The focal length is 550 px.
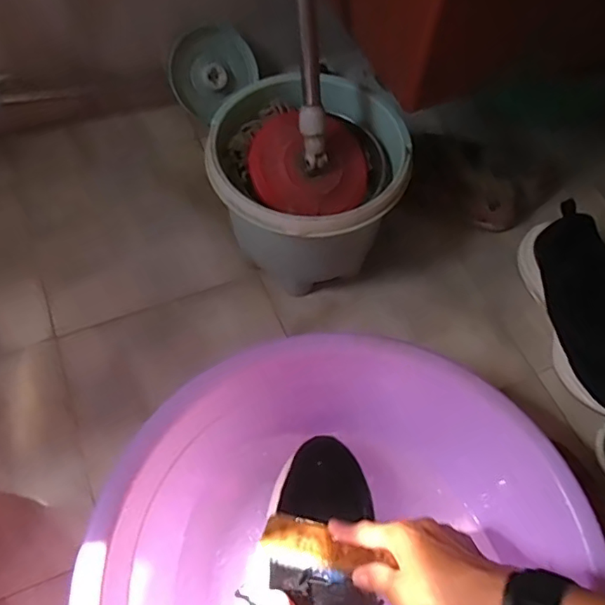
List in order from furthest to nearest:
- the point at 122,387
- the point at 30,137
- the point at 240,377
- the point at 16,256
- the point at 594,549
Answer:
the point at 30,137
the point at 16,256
the point at 122,387
the point at 240,377
the point at 594,549

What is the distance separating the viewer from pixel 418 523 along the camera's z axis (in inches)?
18.61

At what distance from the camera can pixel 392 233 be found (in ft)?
2.678

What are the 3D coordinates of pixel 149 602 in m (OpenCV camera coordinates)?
(-0.145, 0.285, 0.517)

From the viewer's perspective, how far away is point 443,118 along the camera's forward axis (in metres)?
0.954

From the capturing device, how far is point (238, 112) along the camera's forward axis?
0.686m

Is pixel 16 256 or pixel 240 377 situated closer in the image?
pixel 240 377

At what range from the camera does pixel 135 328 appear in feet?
2.524

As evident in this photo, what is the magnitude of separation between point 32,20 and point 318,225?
56.0 cm

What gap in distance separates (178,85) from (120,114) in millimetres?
109

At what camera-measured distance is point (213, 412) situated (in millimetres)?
572

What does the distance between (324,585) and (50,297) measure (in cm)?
53.5

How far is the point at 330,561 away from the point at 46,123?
813 mm

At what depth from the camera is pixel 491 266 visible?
32.58 inches

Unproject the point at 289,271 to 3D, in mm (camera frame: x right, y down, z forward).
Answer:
(-18, -44, 782)

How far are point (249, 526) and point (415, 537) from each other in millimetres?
217

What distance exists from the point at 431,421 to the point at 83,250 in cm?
55.1

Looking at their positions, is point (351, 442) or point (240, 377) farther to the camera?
point (351, 442)

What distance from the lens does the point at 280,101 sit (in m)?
0.706

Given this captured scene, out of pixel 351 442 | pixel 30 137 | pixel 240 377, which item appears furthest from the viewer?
pixel 30 137

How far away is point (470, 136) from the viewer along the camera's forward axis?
0.949 metres

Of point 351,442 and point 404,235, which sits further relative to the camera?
point 404,235

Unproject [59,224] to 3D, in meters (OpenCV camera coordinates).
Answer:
(-0.366, -0.118, 0.829)
